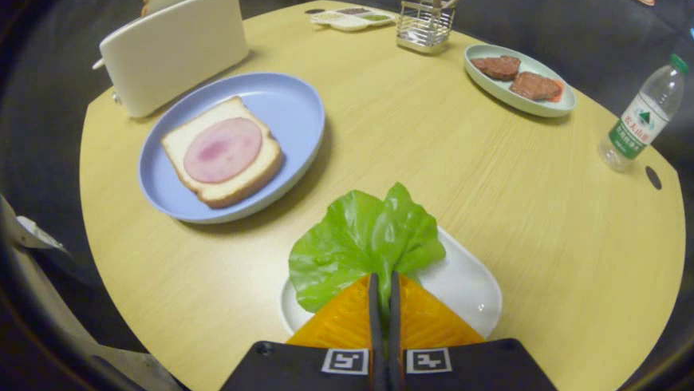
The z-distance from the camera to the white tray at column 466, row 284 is 169 millimeters.
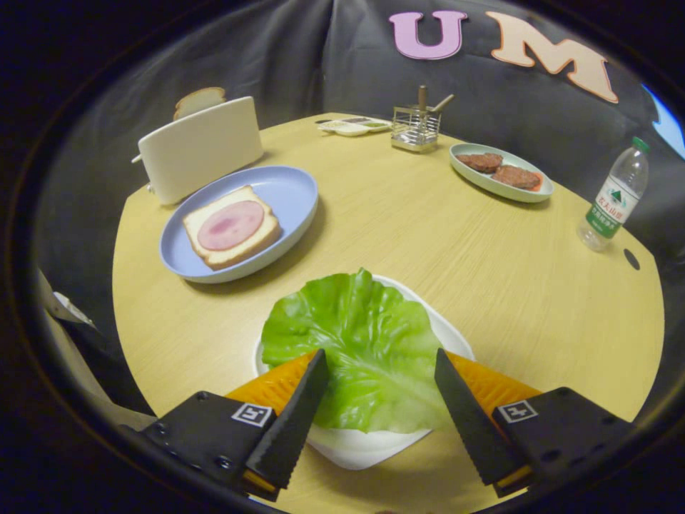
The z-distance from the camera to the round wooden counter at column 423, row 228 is 257 millimeters.
